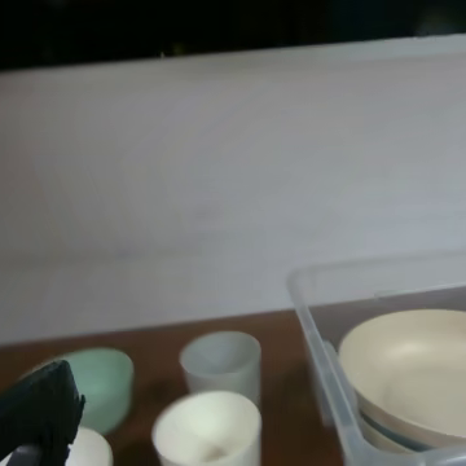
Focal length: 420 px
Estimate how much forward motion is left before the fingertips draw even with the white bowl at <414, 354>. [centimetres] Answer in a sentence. Projected onto the approach axis, the distance from the fingertips to the white bowl at <414, 354> comes to 27.4 centimeters.
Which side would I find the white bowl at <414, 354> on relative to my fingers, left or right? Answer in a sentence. Horizontally, the white bowl at <414, 354> is offset from the gripper to the right.
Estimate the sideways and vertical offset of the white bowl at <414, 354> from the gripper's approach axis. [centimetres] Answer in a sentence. The alignment correction needed for the white bowl at <414, 354> in the tool frame is 14.1 centimeters right and 23.9 centimeters down.
